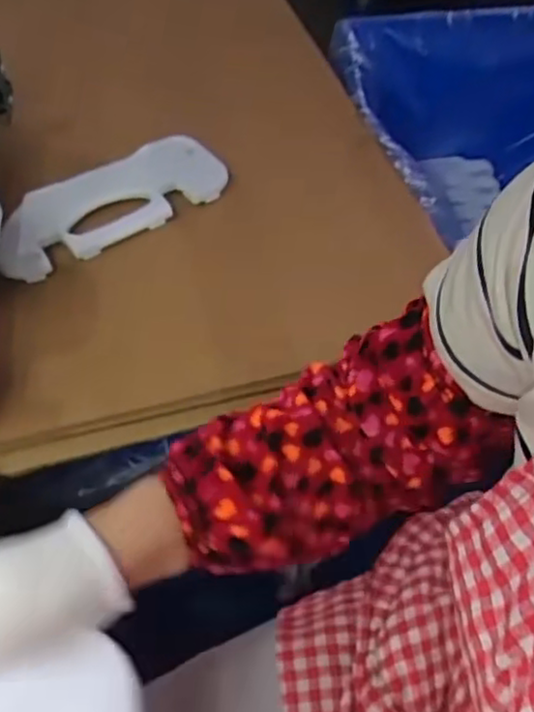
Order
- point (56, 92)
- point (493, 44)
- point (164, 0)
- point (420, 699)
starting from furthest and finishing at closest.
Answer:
point (56, 92) > point (164, 0) > point (493, 44) > point (420, 699)

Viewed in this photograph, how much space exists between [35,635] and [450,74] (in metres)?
1.009

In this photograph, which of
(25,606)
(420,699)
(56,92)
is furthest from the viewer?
(56,92)

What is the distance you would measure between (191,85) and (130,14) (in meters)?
0.226

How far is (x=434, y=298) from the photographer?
1.139 feet

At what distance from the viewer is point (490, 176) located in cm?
116.9

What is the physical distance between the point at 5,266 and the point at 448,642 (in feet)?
1.668

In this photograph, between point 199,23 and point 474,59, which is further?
point 199,23

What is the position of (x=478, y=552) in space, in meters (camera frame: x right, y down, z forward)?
(0.092, 0.085, 0.304)

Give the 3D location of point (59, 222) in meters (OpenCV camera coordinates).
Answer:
(-0.214, -0.139, 0.706)

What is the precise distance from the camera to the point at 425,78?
1054mm

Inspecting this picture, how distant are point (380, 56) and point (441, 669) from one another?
86.2 centimetres

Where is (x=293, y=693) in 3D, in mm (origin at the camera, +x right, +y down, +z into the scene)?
(16, 205, 433)

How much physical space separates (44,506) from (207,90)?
4.098 feet

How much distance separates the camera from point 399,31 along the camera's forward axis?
100.2 centimetres

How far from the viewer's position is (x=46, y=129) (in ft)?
2.813

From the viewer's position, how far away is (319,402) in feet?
1.368

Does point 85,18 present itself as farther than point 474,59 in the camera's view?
Yes

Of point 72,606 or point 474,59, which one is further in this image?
point 474,59

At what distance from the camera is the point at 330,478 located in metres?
0.406

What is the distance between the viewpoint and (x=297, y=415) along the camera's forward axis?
1.331 ft

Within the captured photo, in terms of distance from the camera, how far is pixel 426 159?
115.0cm

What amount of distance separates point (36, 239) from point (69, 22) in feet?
3.131
